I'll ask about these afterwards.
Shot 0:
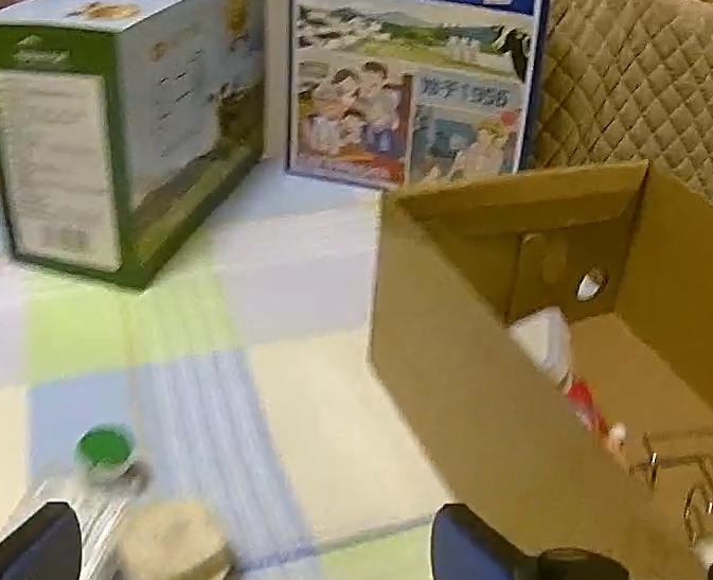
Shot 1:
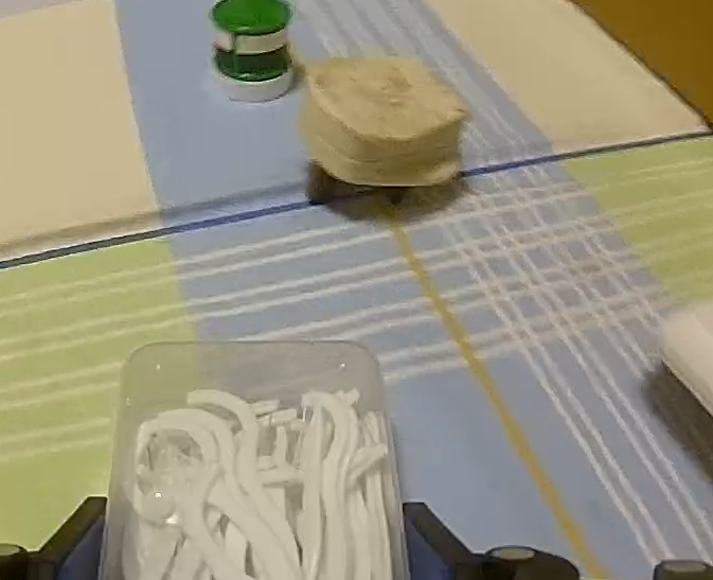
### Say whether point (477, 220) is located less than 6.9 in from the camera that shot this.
nope

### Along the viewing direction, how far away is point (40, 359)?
about 8.1 in

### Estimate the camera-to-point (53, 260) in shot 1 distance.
about 9.1 in

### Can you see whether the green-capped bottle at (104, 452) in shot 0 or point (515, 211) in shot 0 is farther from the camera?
point (515, 211) in shot 0

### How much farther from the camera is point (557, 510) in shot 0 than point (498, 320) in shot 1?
3.9 in

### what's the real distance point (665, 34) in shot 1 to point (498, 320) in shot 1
about 7.3 in

